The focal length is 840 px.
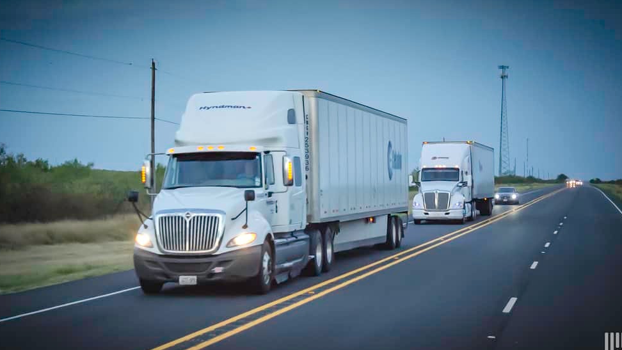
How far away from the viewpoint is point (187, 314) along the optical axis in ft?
42.3

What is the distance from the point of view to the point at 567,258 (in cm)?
2234

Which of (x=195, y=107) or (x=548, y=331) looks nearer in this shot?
(x=548, y=331)

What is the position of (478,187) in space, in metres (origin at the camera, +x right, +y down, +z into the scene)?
(8.94, 0.65, 44.77)

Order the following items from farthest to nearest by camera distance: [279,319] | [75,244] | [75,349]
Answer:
1. [75,244]
2. [279,319]
3. [75,349]

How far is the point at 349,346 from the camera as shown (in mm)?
10194

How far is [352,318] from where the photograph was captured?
12354mm

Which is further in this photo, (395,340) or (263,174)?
(263,174)

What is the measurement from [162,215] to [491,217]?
3548 cm

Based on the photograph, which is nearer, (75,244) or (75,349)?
(75,349)

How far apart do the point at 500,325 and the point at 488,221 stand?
32234 millimetres

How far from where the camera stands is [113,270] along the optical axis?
20.9 meters

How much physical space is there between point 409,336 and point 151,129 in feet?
103

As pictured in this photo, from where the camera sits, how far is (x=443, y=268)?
1985 centimetres

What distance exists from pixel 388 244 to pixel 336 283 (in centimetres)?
920

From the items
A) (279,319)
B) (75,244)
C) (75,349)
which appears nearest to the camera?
(75,349)

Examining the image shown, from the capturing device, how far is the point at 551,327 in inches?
455

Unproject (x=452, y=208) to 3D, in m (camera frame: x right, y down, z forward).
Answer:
(6.79, 1.60, 40.27)

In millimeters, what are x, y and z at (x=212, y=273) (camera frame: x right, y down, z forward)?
(-1716, 1721, 14573)

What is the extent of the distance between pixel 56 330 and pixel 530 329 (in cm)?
649

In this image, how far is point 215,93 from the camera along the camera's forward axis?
17183 millimetres

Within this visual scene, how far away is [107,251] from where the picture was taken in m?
26.9

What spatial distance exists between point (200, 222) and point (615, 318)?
6902 mm
